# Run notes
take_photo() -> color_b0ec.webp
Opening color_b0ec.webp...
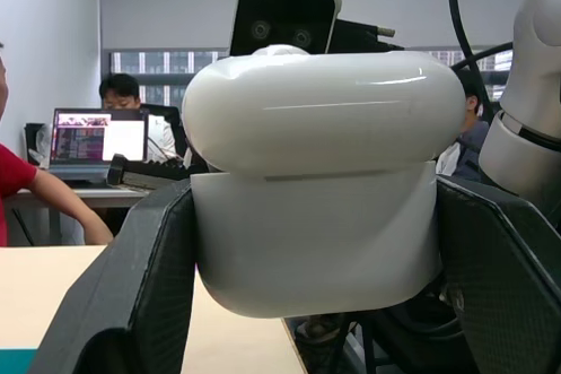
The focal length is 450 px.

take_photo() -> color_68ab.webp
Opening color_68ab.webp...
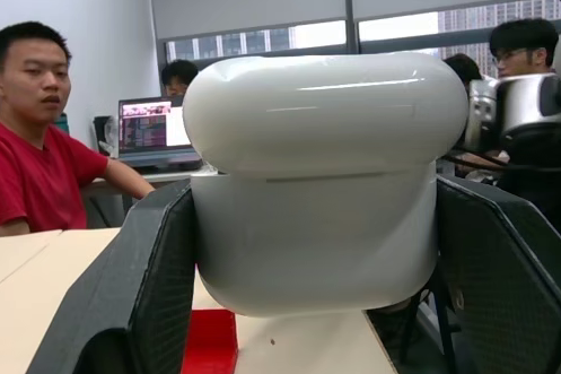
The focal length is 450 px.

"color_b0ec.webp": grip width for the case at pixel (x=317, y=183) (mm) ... 49
